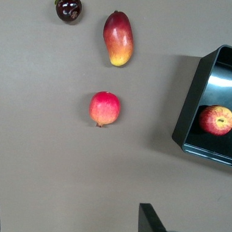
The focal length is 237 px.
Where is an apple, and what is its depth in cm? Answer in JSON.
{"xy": [216, 120], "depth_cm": 54.6}
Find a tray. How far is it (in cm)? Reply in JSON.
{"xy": [191, 114], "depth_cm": 52.8}
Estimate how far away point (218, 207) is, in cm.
64.8
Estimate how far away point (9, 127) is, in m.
0.634
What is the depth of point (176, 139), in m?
0.583
